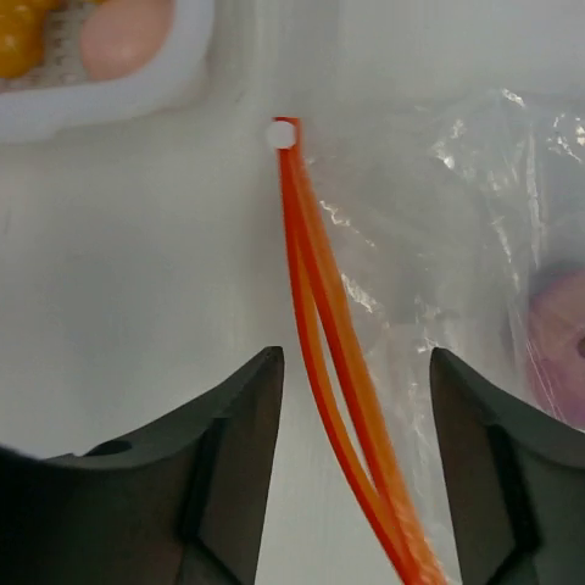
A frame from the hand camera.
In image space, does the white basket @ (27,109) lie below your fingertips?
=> no
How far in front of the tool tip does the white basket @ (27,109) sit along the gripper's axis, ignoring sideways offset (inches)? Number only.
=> 3.0
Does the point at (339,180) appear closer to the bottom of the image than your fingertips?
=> no
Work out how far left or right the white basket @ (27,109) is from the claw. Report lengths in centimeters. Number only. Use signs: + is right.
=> -11.5
